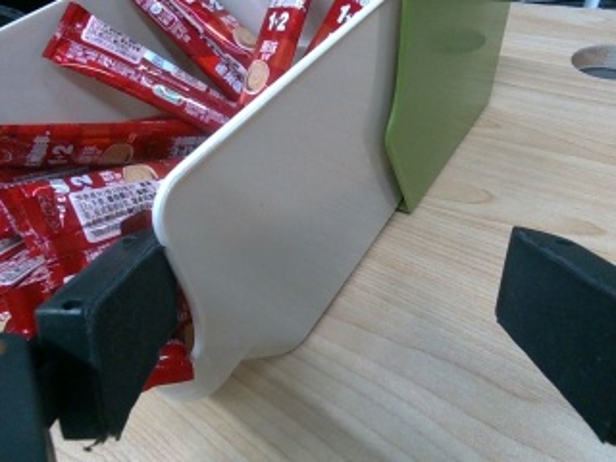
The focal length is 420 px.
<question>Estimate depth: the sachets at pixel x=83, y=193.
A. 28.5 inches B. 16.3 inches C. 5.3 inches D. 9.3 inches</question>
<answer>C</answer>
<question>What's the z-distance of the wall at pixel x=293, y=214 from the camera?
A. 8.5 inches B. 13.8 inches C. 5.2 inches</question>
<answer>C</answer>
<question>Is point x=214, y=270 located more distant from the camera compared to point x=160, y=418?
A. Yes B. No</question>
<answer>B</answer>
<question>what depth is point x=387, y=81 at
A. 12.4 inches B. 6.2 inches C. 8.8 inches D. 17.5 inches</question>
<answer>B</answer>
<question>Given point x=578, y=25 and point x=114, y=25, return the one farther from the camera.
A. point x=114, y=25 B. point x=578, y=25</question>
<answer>B</answer>
